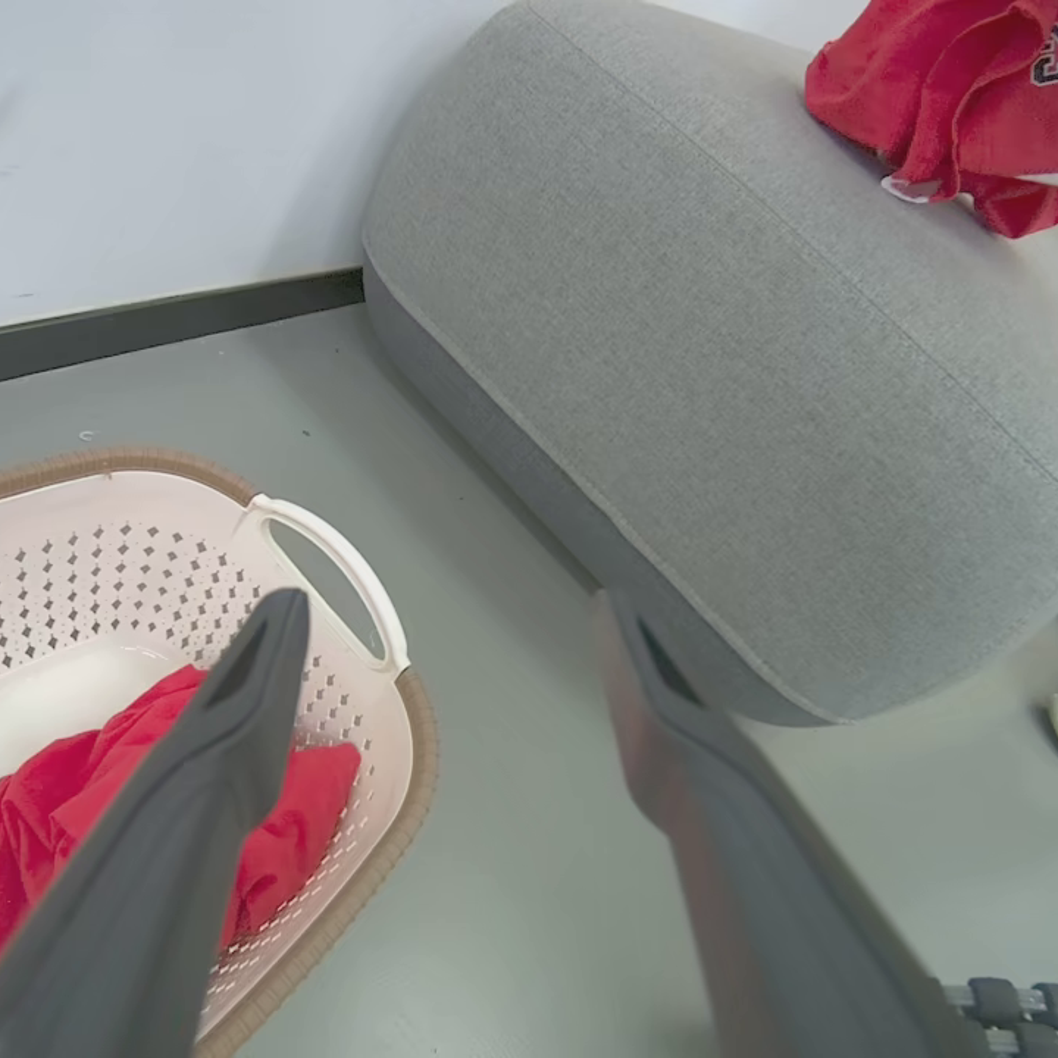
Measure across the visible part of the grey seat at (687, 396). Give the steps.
True span ~ 33.6 cm
Endpoints: (550, 525), (897, 201)
Span in the image = sqrt((897 - 550)**2 + (525 - 201)**2) = 475 px
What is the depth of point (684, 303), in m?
0.455
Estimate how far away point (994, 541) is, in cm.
40.7
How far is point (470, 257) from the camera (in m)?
0.539
